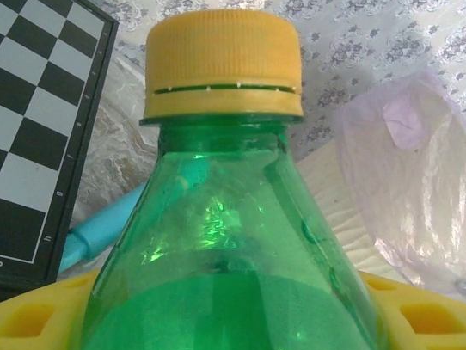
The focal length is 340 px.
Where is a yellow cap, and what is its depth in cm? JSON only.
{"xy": [227, 61], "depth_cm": 5.4}
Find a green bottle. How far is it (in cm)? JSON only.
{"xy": [227, 273], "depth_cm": 5.2}
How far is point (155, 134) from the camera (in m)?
0.460
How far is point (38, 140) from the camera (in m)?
0.284
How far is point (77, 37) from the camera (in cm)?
38.1
